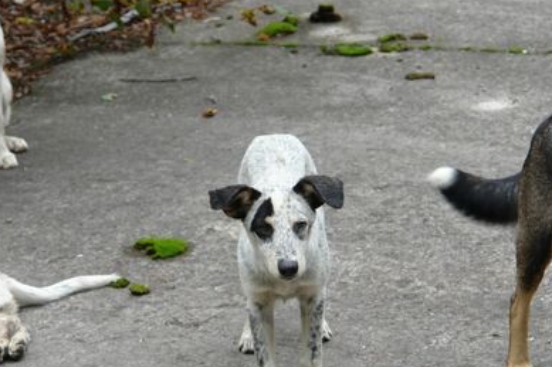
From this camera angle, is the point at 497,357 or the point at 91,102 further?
the point at 91,102

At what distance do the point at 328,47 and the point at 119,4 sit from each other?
1.53 m

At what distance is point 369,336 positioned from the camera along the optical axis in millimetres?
6702

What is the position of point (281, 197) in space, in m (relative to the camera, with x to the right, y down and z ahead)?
(0.02, 0.06, 5.77)

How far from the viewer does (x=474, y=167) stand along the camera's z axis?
8.60 meters

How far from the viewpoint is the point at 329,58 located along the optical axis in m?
10.6

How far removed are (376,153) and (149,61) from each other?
2570 millimetres

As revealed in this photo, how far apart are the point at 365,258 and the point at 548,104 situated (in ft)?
8.29

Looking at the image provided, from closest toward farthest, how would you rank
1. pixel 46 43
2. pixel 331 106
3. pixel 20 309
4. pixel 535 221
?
pixel 535 221 → pixel 20 309 → pixel 331 106 → pixel 46 43

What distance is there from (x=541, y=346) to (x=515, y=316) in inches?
18.3

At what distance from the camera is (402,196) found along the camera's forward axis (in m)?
8.25

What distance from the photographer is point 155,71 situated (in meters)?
10.6

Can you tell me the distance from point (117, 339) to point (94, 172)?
88.1 inches

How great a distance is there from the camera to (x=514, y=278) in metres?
7.29

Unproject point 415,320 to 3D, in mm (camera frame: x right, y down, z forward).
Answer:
(636, 630, 6808)

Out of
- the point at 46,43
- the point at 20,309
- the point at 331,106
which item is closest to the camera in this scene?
the point at 20,309

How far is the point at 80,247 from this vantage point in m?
7.87

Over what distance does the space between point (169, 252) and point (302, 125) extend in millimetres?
2042

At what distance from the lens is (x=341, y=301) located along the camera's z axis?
23.2 feet

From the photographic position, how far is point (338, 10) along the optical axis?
37.6 ft

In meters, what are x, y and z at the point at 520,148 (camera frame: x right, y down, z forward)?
(1.45, -0.21, 8.87)

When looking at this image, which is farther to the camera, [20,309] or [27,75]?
[27,75]
